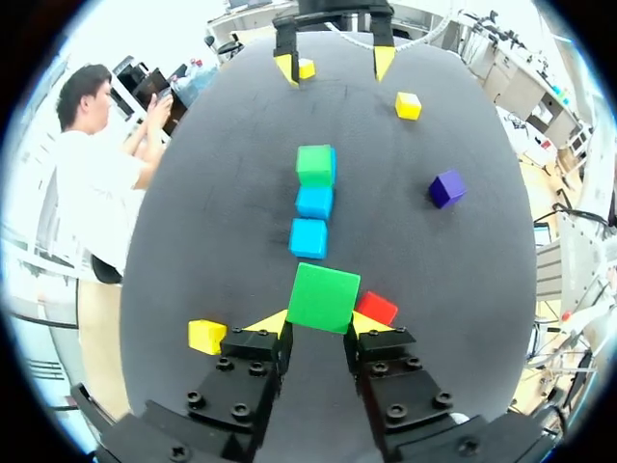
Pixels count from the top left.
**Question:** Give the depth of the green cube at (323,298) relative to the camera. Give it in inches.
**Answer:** The distance from the camera to the green cube at (323,298) is 4 in.

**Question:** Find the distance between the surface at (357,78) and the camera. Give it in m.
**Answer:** In camera coordinates, the surface at (357,78) has a depth of 0.29 m.

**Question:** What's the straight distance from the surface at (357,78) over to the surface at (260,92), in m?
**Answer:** Between the surface at (357,78) and the surface at (260,92), the distance is 0.18 m.

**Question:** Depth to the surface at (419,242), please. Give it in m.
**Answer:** The surface at (419,242) appears at a camera distance of 0.20 m.

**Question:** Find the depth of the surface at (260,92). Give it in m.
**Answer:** Seen from the camera, the surface at (260,92) lies at a depth of 0.30 m.

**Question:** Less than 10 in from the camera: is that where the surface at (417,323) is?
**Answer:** Yes.

